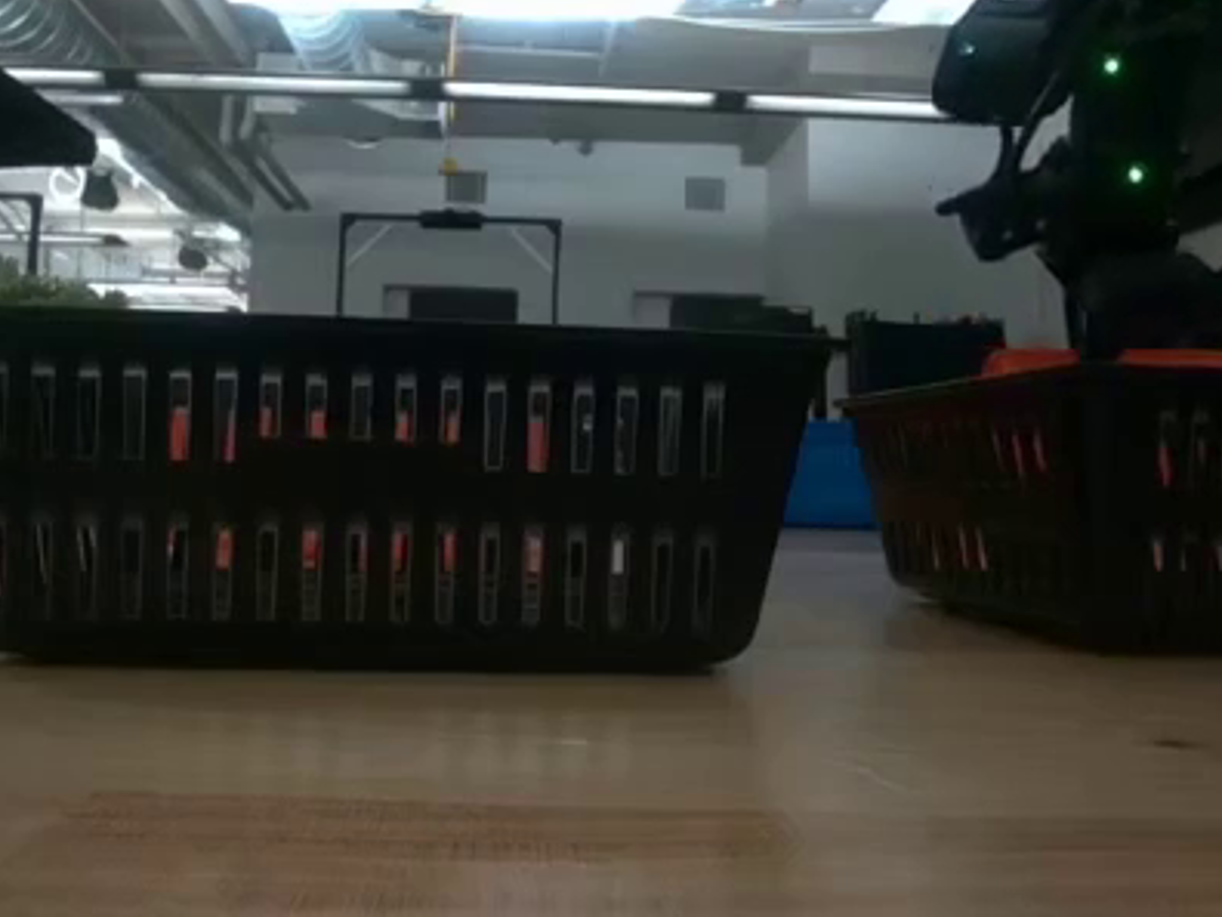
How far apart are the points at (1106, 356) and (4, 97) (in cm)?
60.4
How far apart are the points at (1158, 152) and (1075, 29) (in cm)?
8.2
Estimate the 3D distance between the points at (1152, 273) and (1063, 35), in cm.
14.6
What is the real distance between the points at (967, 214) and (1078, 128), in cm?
7.3
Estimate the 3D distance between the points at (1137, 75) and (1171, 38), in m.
0.022
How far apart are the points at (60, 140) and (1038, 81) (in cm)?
51.7
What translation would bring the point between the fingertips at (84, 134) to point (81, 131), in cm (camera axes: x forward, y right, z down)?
-0.6, 0.2, 0.0
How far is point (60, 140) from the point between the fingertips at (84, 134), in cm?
1.3
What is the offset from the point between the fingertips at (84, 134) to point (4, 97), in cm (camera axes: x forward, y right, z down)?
-2.2, -2.2, -1.0
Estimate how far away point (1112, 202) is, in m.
0.560
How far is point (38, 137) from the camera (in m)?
0.412
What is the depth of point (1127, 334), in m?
0.597
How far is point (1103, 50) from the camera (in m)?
0.536
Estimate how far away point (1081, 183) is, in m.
0.560
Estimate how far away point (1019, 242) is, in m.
0.562
